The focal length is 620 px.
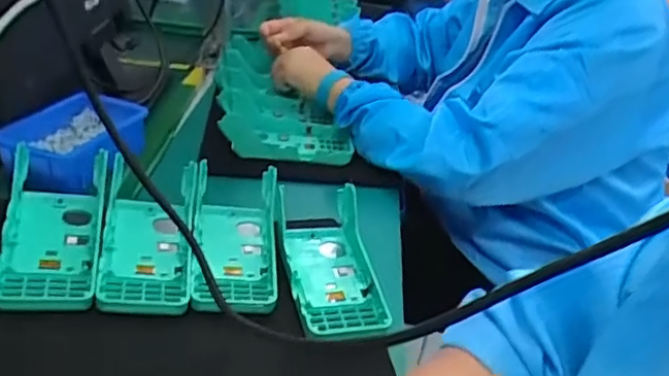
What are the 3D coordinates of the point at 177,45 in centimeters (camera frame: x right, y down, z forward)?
(-28.2, -25.6, 111.0)

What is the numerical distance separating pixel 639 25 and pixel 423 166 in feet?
0.986

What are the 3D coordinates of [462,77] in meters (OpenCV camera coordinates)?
(0.192, -0.165, 0.922)

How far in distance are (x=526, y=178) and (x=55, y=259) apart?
20.95 inches

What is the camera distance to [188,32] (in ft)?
3.634

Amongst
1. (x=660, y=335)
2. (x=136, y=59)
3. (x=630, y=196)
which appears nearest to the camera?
(x=660, y=335)

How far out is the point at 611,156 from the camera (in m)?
0.799

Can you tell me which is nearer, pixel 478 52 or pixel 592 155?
pixel 592 155

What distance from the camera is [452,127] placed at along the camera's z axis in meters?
0.748

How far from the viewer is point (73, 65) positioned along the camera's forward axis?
0.762 m

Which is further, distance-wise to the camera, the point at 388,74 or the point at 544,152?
the point at 388,74

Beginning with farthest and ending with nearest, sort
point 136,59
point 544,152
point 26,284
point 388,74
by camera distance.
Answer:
point 388,74 > point 136,59 > point 544,152 > point 26,284

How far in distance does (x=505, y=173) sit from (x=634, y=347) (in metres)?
0.501

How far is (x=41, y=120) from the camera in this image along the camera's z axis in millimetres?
681

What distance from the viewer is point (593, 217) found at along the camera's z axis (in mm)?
847

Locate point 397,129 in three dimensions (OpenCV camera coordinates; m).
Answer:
(0.078, -0.073, 0.766)

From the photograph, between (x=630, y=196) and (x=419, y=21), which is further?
(x=419, y=21)

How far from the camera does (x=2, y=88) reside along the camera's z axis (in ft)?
2.222

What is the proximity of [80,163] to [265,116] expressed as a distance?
0.890 ft

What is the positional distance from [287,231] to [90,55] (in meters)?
0.400

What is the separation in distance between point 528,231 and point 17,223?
637 mm

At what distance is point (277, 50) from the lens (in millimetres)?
961

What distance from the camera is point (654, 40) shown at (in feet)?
2.406
